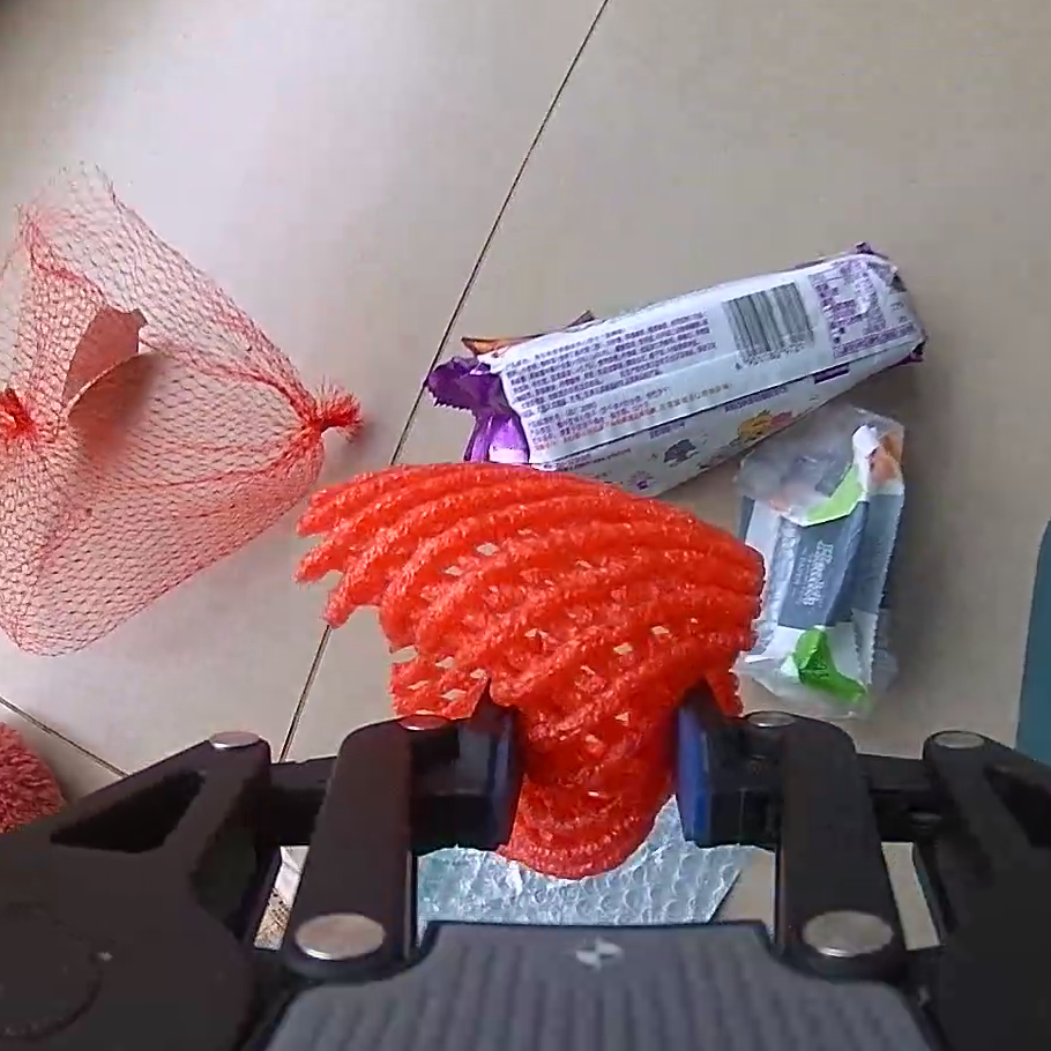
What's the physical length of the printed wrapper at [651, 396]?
roughly 176 mm
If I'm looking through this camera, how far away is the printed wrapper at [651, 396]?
roughly 294 mm
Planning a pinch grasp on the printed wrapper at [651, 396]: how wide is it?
roughly 64 mm
